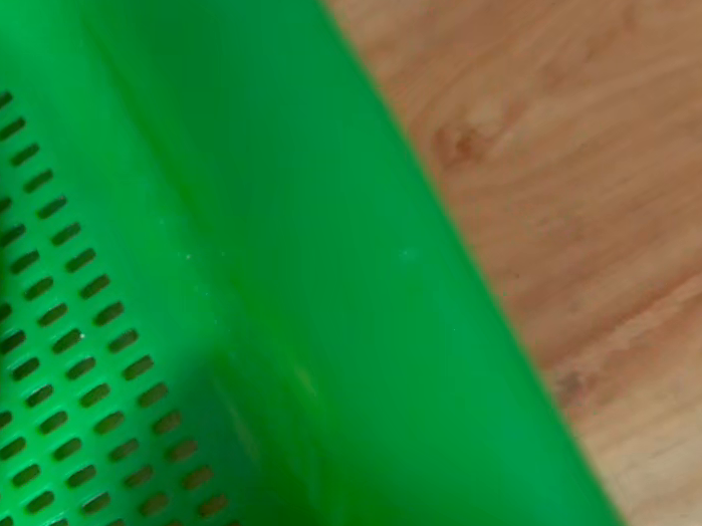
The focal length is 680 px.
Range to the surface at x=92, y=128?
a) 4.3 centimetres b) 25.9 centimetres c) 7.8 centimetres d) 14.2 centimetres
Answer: d
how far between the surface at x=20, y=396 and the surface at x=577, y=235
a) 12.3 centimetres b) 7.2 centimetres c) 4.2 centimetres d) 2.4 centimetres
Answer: a
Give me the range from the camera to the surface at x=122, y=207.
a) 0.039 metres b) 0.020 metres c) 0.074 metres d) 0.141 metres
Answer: d
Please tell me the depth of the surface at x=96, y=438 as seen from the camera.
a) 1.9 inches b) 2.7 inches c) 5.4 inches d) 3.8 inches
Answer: c
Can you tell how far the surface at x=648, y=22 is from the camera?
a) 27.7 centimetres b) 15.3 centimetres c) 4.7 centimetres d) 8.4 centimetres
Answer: b
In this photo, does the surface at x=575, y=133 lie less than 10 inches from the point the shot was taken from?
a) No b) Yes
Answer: b
